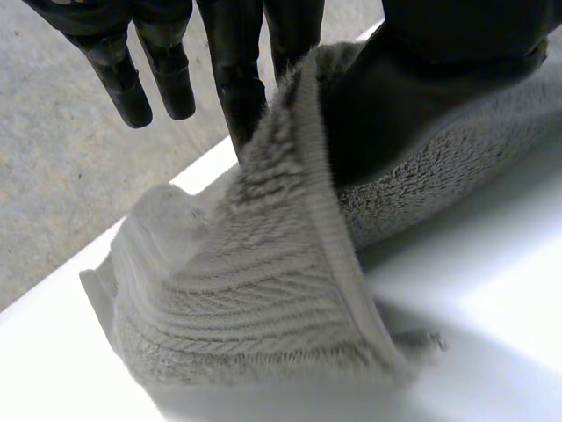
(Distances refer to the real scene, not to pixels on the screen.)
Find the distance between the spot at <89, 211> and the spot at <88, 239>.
50 mm.
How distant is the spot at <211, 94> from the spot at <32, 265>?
446 mm.
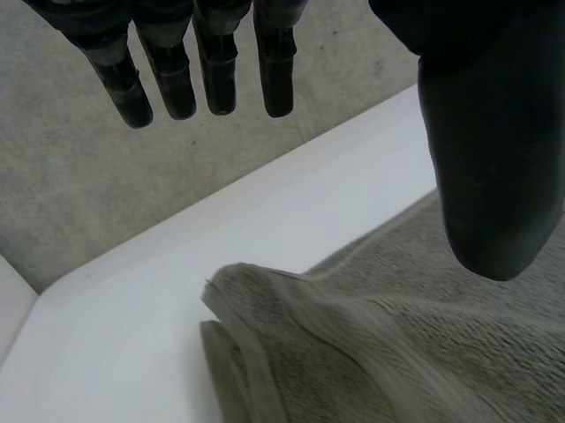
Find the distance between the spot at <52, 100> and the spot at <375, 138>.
517 mm.
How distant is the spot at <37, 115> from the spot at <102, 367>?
417 mm.
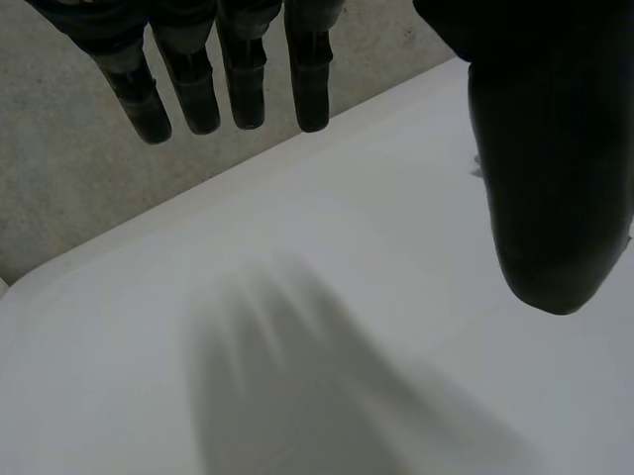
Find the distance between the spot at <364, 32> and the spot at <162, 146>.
396 mm.
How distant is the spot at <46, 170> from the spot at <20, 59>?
145 mm.
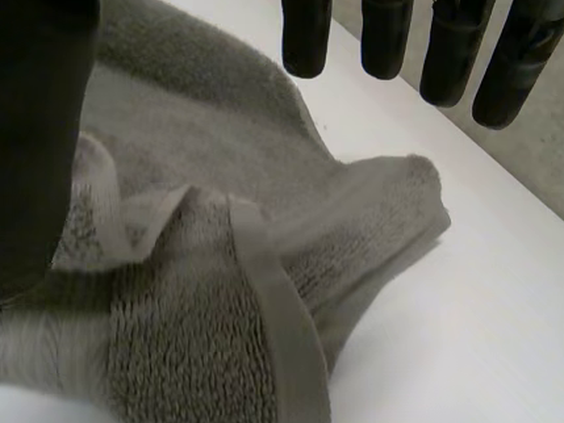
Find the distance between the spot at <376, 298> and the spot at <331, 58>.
400 mm.
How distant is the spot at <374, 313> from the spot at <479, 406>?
90 mm.
